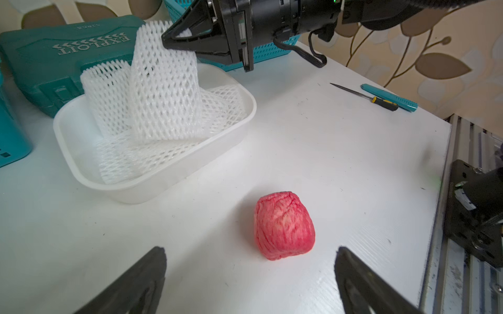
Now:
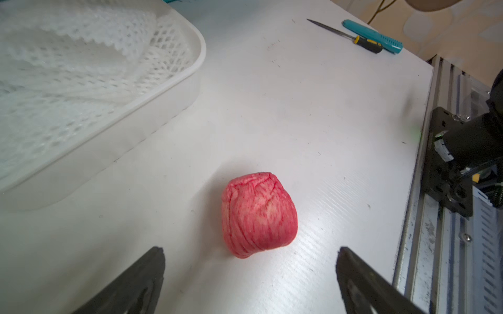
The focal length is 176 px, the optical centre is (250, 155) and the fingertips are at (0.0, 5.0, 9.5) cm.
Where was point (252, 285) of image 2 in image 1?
[282, 290]
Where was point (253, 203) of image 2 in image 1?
[273, 214]
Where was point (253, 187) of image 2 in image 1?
[274, 202]
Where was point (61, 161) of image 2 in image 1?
[161, 173]
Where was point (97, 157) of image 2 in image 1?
[177, 173]
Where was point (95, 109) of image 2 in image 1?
[183, 143]
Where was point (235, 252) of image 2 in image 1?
[263, 253]
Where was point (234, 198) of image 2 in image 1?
[260, 211]
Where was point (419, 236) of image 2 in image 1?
[444, 278]
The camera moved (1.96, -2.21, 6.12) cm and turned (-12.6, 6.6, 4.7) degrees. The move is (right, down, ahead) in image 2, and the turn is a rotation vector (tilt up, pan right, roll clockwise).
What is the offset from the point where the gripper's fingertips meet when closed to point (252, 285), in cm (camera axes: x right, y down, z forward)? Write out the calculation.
In image 1: (282, 290)
Lens distortion: small
With the camera's turn undone = (282, 290) rotated by (12.6, -6.6, -4.7) degrees = (267, 233)
Disparity in y = 233 - 285 = -52 px
Pixels from centre = 233 - 155 = 78 px
Depth = (focal length * move down - pixels from centre * move ahead) / disparity = (176 * (-2.21) - 78 * 6.12) / (-52) = (-388.96 - 477.36) / (-52) = -866.32 / (-52) = 16.7 cm
Right of the camera ~ 0.2 cm
Down from the camera ~ 11.6 cm
Offset = (right, down, depth) - fingertips = (0.2, 11.6, 16.7) - (0.0, 5.0, 9.5) = (0.2, 6.6, 7.2) cm
If I closed now, would that point be between the fingertips? no
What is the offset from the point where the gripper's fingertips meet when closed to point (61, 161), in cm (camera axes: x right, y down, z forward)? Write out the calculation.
In image 1: (161, 173)
Lens distortion: small
With the camera's turn undone = (161, 173) rotated by (12.6, -6.6, -4.7) degrees = (134, 143)
Disparity in x = 134 - 61 = 73 px
Pixels from centre = 134 - 250 = -116 px
Depth = (focal length * move right - pixels from centre * move ahead) / disparity = (176 * 1.96 - (-116) * 6.12) / 73 = (344.96 - (-709.92)) / 73 = 1054.88 / 73 = 14.5 cm
Right of the camera = (x - centre x) * depth / focal length = (61 - 250) * 14.5 / 176 = -15.6 cm
Down from the camera = (y - centre y) * depth / focal length = (161 - 155) * 14.5 / 176 = 0.5 cm
Offset = (right, down, depth) - fingertips = (-15.6, 0.5, 14.5) - (0.0, 5.0, 9.5) = (-15.6, -4.5, 5.0) cm
If I closed now, would that point be between the fingertips? no
